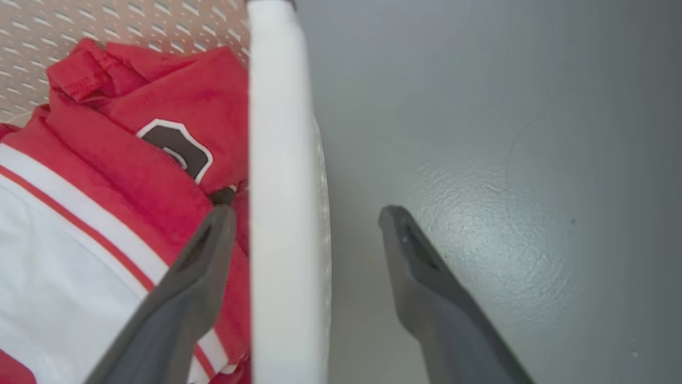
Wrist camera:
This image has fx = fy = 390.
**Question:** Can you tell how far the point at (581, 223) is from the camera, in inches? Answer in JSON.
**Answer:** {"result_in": 8.5}

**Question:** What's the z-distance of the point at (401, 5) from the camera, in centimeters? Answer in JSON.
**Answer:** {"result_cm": 23.5}

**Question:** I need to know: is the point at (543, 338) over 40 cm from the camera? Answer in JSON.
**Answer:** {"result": false}

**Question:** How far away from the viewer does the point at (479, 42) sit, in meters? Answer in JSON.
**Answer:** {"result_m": 0.228}

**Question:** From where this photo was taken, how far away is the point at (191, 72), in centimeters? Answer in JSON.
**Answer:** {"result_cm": 15.5}

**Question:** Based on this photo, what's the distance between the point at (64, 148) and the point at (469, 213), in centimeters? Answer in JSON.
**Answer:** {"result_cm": 20.5}

